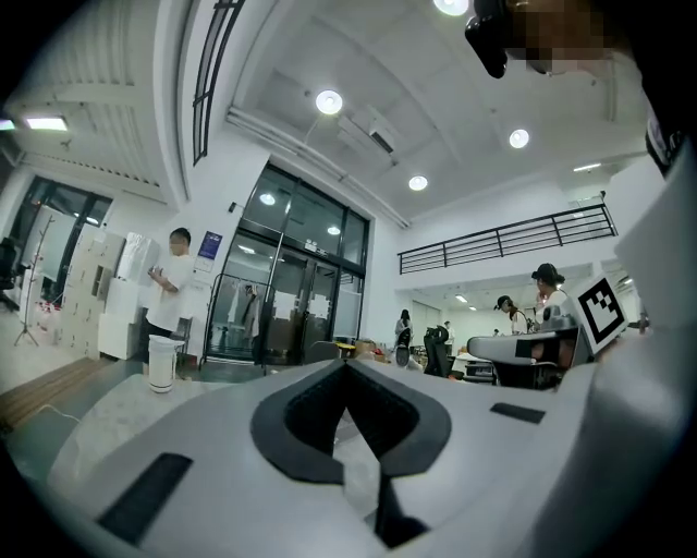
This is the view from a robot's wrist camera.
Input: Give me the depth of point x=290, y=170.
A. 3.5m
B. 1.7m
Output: A
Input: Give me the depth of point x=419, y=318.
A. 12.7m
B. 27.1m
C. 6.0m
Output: C
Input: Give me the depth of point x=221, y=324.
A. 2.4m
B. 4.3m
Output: A
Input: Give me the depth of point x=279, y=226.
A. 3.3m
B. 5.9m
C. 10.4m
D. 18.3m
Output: A
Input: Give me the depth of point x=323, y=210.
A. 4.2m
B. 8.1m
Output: A
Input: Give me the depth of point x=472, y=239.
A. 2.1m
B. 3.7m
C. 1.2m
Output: B
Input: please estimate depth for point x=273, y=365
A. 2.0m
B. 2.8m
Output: B
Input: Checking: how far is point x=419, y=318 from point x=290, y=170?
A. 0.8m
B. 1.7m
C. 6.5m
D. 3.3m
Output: C
